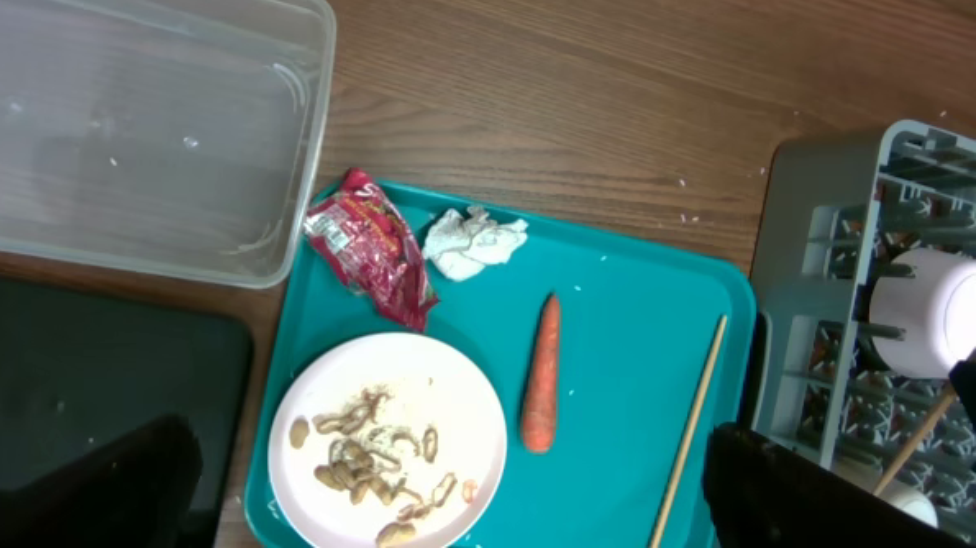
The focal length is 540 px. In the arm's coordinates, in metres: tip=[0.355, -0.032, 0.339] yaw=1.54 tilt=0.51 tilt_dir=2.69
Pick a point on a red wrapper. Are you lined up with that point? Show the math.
Red wrapper: at (358, 230)
Where the gripper would land: (355, 297)
Offset right in the picture ≈ 0.000 m
Offset up in the picture ≈ 0.053 m
Picture right, in the arm's axes = (cos(yaw), sin(yaw)) = (cos(1.54), sin(1.54)) = (0.031, 1.000)
Picture up, in the arm's axes = (-sin(yaw), cos(yaw)) = (-1.000, 0.031)
Move = offset right × picture right + offset up × picture up = 0.000 × (0.031, 1.000) + 0.053 × (-1.000, 0.031) = (-0.053, 0.002) m
Target = tip + move = (0.355, -0.032) + (-0.053, 0.002) = (0.302, -0.030) m
Distance to move = √((-0.053)² + 0.002²) = 0.053 m
Lined up (within 0.02 m)? 0.053 ≥ 0.02, so no
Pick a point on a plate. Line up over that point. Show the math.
Plate: at (402, 365)
Where the gripper would land: (355, 297)
Offset right in the picture ≈ 0.038 m
Offset up in the picture ≈ -0.054 m
Picture right, in the arm's axes = (cos(yaw), sin(yaw)) = (cos(1.54), sin(1.54)) = (0.031, 1.000)
Picture up, in the arm's axes = (-sin(yaw), cos(yaw)) = (-1.000, 0.031)
Move = offset right × picture right + offset up × picture up = 0.038 × (0.031, 1.000) + (-0.054) × (-1.000, 0.031) = (0.055, 0.036) m
Target = tip + move = (0.355, -0.032) + (0.055, 0.036) = (0.410, 0.004) m
Distance to move = √(0.055² + 0.036²) = 0.066 m
Lined up before the move (within 0.02 m)? 0.066 ≥ 0.02, so no
